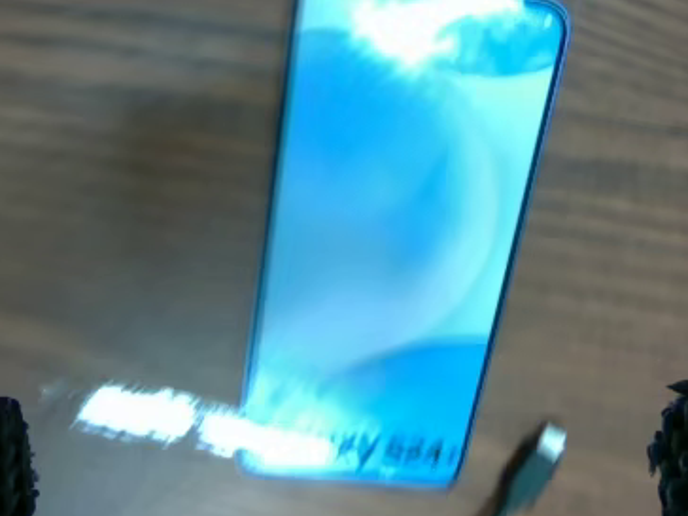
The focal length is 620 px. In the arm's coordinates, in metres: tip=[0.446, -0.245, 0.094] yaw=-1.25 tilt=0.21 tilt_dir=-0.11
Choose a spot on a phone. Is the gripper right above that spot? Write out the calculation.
Phone: pixel (424, 55)
Where the gripper would land: (297, 252)
Gap right in the image ≈ 0.034 m
Gap up in the image ≈ 0.056 m
Image right, in the arm's axes = (cos(yaw), sin(yaw)) = (cos(-1.25), sin(-1.25)) = (0.315, -0.949)
Image up, in the arm's axes = (-sin(yaw), cos(yaw)) = (0.949, 0.315)
Move = gap right · image right + gap up · image up = 0.034 · (0.315, -0.949) + 0.056 · (0.949, 0.315) = (0.064, -0.015) m
Goal = tip + move = (0.446, -0.245) + (0.064, -0.015) = (0.510, -0.260) m
Distance to move = √(0.064² + (-0.015)²) = 0.066 m
Lined up (within 0.02 m)? 0.066 ≥ 0.02, so no
